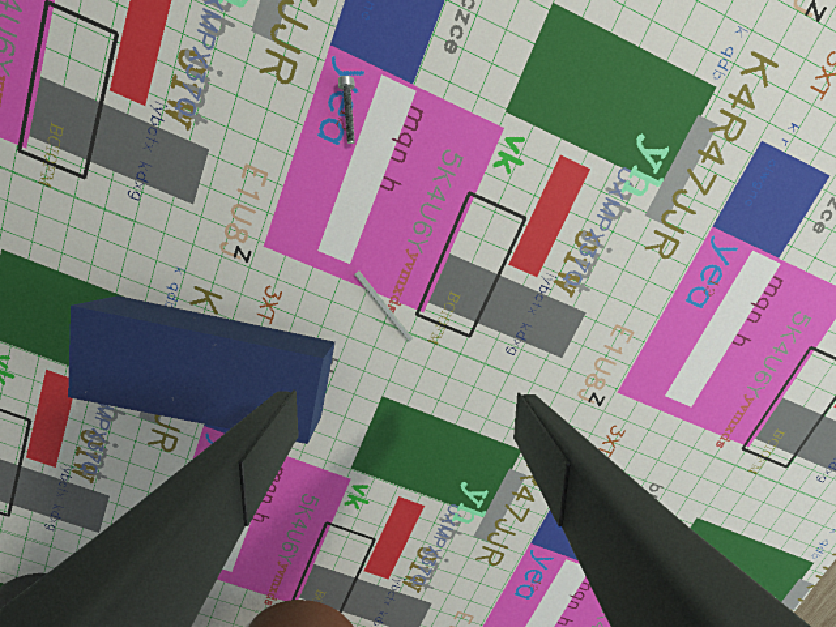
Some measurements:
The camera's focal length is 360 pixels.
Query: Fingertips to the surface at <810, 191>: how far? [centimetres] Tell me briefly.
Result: The surface at <810, 191> is located 24.0 centimetres from the end effector's fingertips.
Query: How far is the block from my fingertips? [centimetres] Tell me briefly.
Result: The block is located 11.9 centimetres from the end effector's fingertips.
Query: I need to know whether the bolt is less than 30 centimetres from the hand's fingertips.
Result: yes
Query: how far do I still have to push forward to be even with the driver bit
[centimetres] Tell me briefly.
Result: The approach-axis offset between the TCP and the driver bit is 8.3 centimetres.
